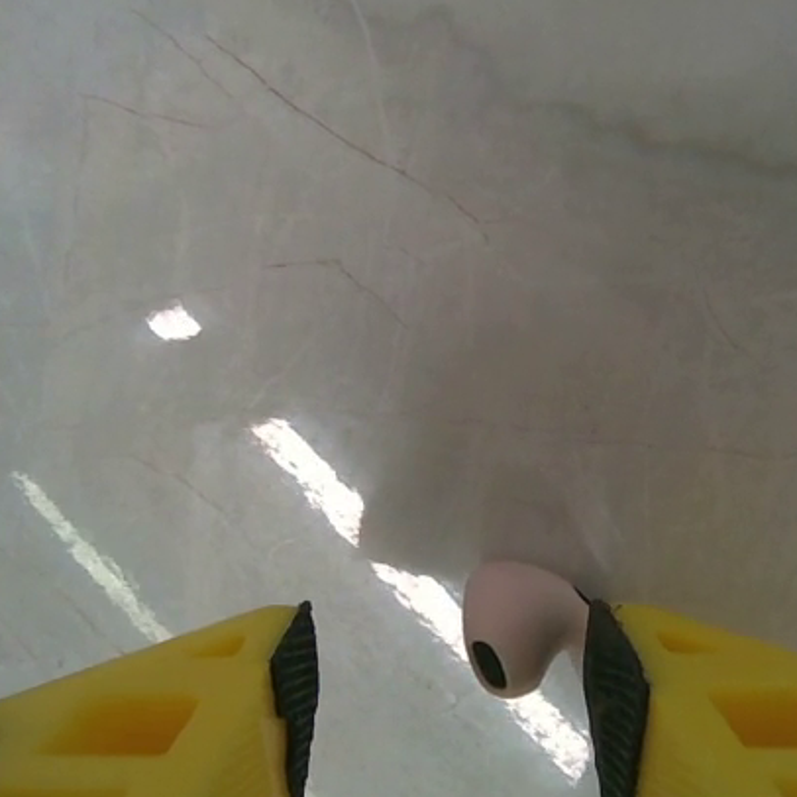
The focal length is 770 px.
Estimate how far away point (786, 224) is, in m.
0.084
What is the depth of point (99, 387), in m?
0.115
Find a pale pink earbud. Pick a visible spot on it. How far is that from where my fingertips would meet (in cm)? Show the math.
Where the fingertips would meet: pixel (448, 646), depth ≈ 9.3 cm
Pale pink earbud: pixel (527, 617), depth ≈ 9.0 cm
Ahead = object depth - fingertip depth = 9.0 - 9.3 = -0.3 cm
Right of the fingertips ≈ 0.9 cm
Down from the fingertips ≈ -0.4 cm
Distance = sqrt(ahead^2 + right^2 + down^2) = sqrt((-0.3)^2 + 0.9^2 + (-0.4)^2) = 1.0 cm
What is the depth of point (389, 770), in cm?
11.5
